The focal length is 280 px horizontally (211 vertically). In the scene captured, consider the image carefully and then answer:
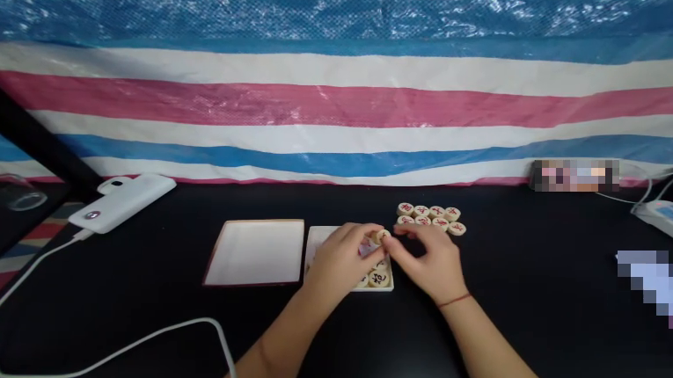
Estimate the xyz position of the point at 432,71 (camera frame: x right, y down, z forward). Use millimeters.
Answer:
(116, -187, 313)

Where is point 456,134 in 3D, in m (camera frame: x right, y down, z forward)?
(0.183, -0.110, 0.405)

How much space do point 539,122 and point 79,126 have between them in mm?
678

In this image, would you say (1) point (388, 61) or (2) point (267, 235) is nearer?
(1) point (388, 61)

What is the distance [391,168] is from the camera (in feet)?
1.514

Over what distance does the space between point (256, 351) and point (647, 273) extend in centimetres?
55.4

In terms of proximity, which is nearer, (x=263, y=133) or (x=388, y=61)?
(x=388, y=61)

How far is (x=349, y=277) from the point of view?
33.6 cm

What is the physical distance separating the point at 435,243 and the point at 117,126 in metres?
0.482

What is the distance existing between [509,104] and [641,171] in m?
0.436

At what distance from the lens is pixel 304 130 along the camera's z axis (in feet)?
1.291

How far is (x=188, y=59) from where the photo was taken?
0.321 metres

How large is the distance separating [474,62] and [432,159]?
0.666ft

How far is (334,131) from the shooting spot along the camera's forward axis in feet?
1.296

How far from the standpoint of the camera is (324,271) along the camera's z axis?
0.330 metres

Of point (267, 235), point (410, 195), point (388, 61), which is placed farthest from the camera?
point (410, 195)

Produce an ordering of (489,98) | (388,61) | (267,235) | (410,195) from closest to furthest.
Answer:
(388,61)
(489,98)
(267,235)
(410,195)

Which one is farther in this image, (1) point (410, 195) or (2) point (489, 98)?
(1) point (410, 195)

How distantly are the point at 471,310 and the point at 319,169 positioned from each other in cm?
31.4

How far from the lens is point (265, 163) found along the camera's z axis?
1.523 ft

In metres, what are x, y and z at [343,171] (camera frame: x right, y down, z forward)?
(0.012, -0.041, 0.461)

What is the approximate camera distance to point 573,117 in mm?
378

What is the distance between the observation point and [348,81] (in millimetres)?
335
